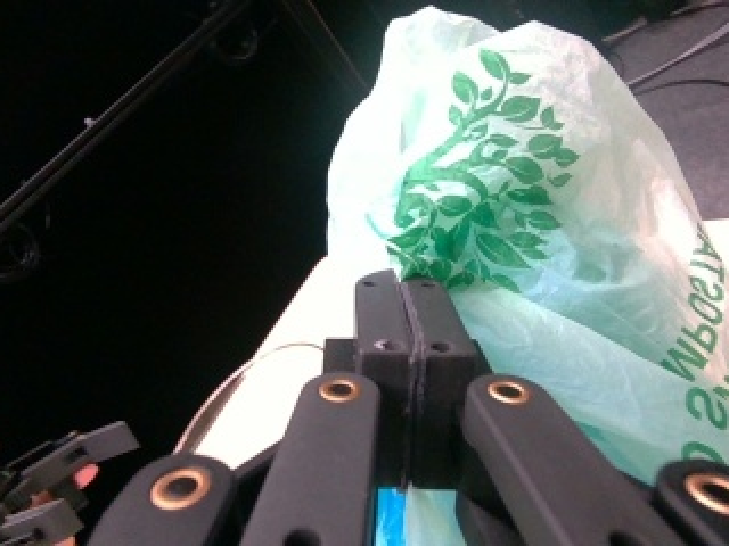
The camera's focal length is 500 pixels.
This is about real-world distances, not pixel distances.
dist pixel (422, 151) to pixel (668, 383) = 0.072 m.
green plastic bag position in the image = (547, 228)
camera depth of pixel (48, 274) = 1.022 m.
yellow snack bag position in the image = No yellow snack bag visible.
